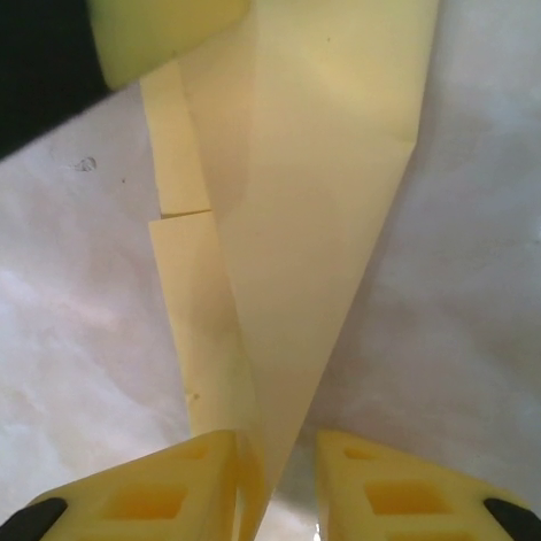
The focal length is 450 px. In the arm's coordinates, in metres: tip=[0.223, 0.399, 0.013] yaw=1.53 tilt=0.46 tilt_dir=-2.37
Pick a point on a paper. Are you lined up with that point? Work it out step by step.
Paper: at (267, 86)
Going straight down, the gripper lands at: (276, 451)
Error right in the picture ≈ 0.001 m
Error up in the picture ≈ 0.070 m
Picture right, in the arm's axes = (cos(yaw), sin(yaw)) = (cos(1.53), sin(1.53)) = (0.041, 0.999)
Picture up, in the arm's axes = (-sin(yaw), cos(yaw)) = (-0.999, 0.041)
Move = error right × picture right + error up × picture up = 0.001 × (0.041, 0.999) + 0.070 × (-0.999, 0.041) = (-0.070, 0.004) m
Target = tip + move = (0.223, 0.399) + (-0.070, 0.004) = (0.153, 0.403) m
Distance to move = √((-0.070)² + 0.004²) = 0.070 m
Lined up (within 0.02 m)? 0.070 ≥ 0.02, so no
